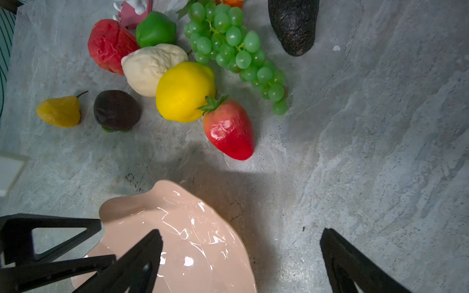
1. To grab the strawberry at (228, 132) from the side while staying clear of the small yellow pear at (59, 111), approach from its left or right side, camera's view?
Right
2. Suppose the small yellow pear at (59, 111) were carried across to the other side of the gripper. Would the gripper then be to the left of it, as the camera sees it?
Yes
3. From the camera's view, to catch the red apple at (110, 48) before it topples sideways into the strawberry at (228, 132), put the support on its left or right side?
Right
4. Should a centred tool travel away from or towards the right side of the frame to grab the red apple at (110, 48)?
Away from
